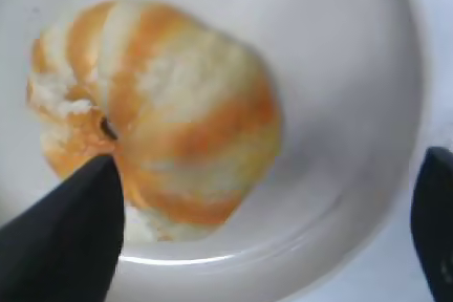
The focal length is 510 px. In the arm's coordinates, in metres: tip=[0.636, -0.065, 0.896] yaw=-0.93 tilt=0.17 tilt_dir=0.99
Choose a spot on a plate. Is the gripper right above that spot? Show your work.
Plate: at (370, 13)
Spot straight below the gripper: (281, 82)
Gap right in the picture ≈ 0.036 m
Gap up in the picture ≈ 0.030 m
Picture right, in the arm's axes = (cos(yaw), sin(yaw)) = (cos(-0.93), sin(-0.93)) = (0.598, -0.802)
Picture up, in the arm's axes = (-sin(yaw), cos(yaw)) = (0.802, 0.598)
Move = gap right × picture right + gap up × picture up = 0.036 × (0.598, -0.802) + 0.030 × (0.802, 0.598) = (0.046, -0.011) m
Target = tip + move = (0.636, -0.065) + (0.046, -0.011) = (0.682, -0.076) m
Length of the move = √(0.046² + (-0.011)²) = 0.047 m
Lined up (within 0.02 m)? 0.047 ≥ 0.02, so no
